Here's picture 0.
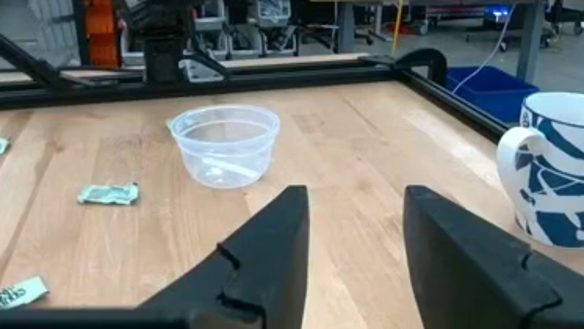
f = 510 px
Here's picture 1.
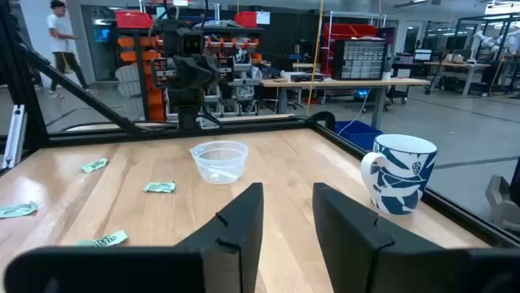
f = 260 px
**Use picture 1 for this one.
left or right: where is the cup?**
right

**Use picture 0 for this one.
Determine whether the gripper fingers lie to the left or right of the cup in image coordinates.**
left

